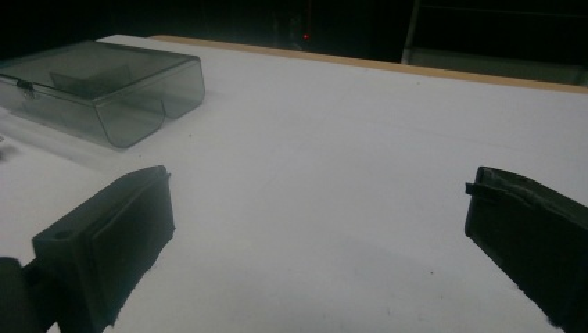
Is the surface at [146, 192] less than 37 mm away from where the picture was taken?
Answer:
No.
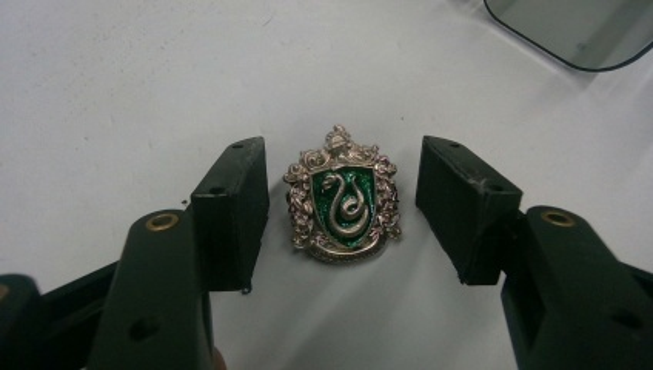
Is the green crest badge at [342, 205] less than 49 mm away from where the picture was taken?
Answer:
No.
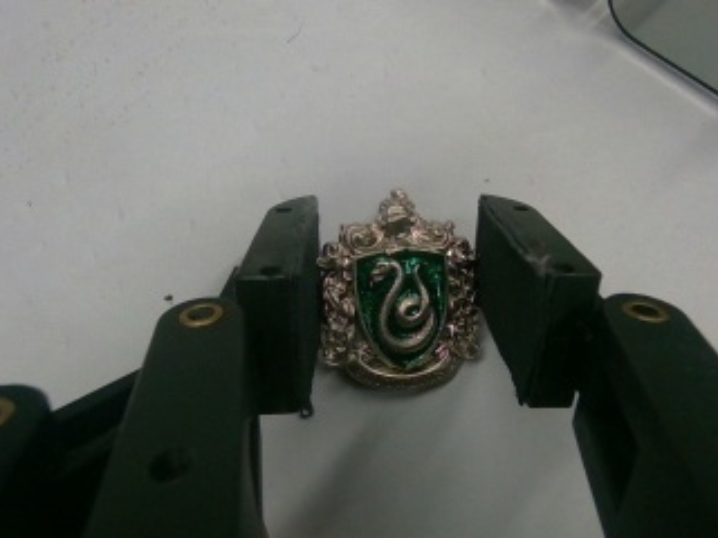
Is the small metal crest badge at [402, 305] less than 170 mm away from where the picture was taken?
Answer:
Yes.
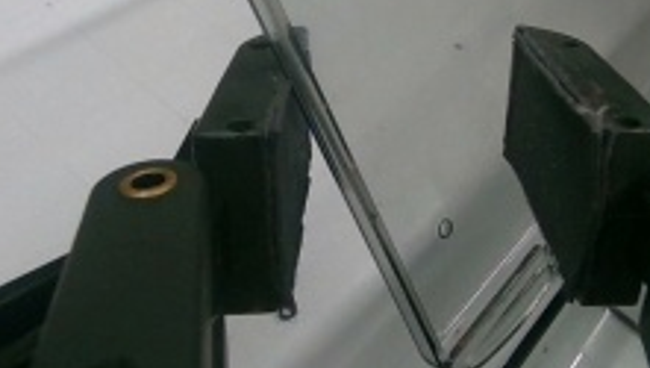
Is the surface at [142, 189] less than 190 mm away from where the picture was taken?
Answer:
Yes.
